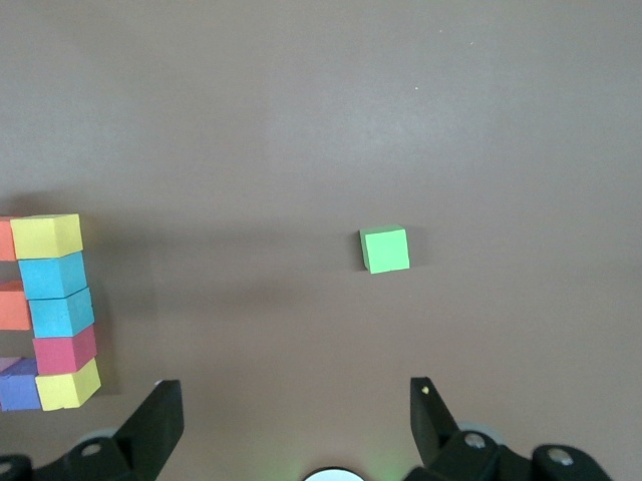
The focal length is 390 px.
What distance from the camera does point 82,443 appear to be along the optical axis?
10.5 centimetres

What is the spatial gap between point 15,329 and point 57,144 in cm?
29.0

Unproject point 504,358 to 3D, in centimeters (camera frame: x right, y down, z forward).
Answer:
(30.9, 19.9, 66.1)

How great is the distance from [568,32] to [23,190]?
0.86 m

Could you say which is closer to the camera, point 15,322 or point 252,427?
point 15,322

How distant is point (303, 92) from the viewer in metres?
0.58

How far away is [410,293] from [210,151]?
390 millimetres

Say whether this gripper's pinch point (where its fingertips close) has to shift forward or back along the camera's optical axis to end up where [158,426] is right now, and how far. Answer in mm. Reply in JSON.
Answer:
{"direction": "back", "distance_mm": 35}

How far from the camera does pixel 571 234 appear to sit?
621 millimetres

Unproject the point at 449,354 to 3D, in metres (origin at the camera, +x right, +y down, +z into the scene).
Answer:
(0.215, 0.191, 0.659)

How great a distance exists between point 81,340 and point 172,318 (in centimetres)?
14.0

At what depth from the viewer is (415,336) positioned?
653 millimetres

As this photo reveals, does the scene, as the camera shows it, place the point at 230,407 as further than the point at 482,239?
Yes

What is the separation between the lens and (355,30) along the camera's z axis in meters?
0.56

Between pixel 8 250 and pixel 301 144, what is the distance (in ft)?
1.49

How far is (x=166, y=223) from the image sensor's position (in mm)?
616

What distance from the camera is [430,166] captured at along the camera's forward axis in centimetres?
60.1

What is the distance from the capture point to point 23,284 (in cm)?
61.1

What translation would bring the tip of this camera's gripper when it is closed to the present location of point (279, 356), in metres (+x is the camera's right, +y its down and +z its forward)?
(-0.064, 0.135, 0.495)

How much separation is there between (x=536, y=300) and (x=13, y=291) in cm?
82.6

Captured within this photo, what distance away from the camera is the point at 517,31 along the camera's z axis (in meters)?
0.56

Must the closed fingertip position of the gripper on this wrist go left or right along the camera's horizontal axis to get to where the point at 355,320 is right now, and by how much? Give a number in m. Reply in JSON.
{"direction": "right", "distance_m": 0.064}

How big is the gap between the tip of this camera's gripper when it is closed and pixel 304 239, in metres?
0.46

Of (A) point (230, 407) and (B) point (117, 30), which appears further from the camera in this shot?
(A) point (230, 407)

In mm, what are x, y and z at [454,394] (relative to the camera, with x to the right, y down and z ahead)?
(229, 266, 673)
